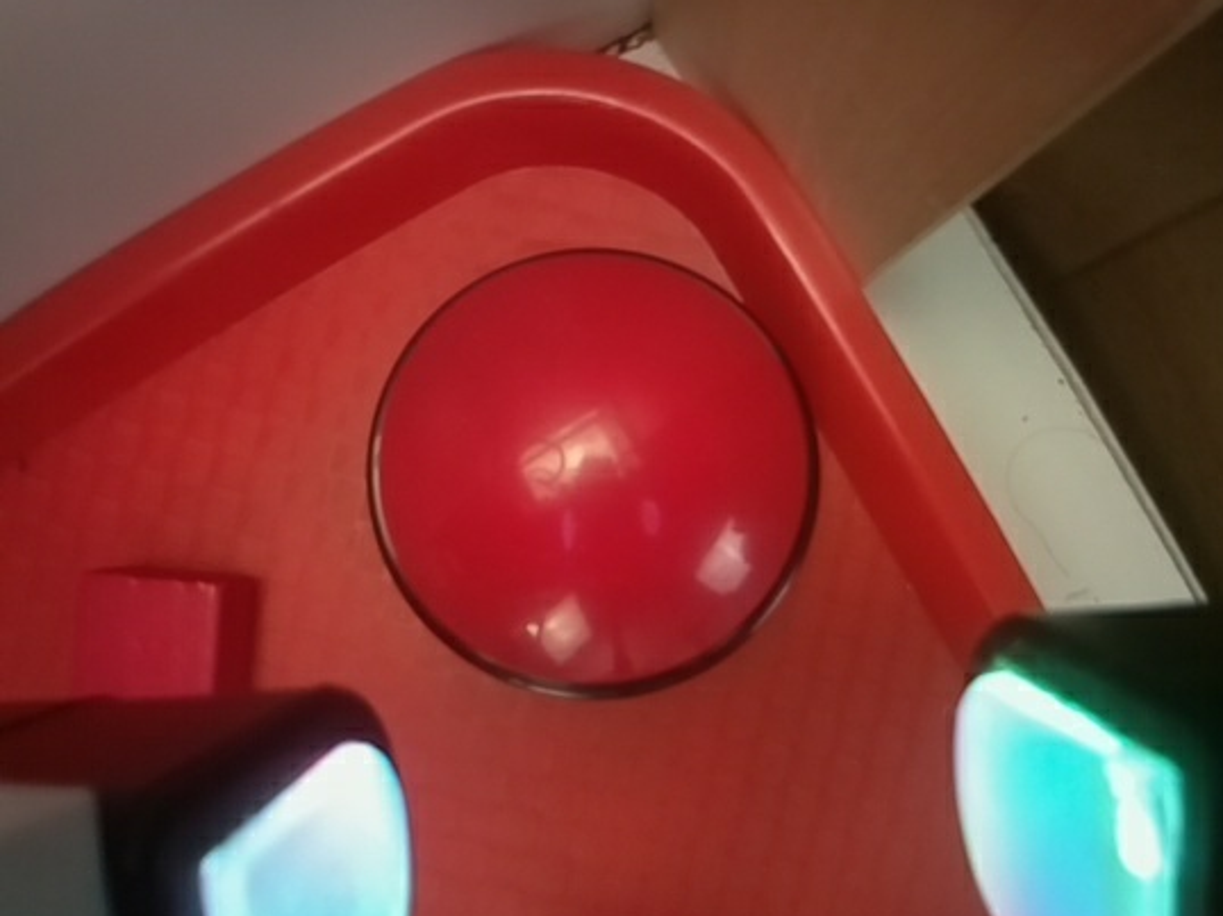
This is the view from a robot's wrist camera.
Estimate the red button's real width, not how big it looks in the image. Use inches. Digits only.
2.9
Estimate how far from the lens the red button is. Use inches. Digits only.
4.6
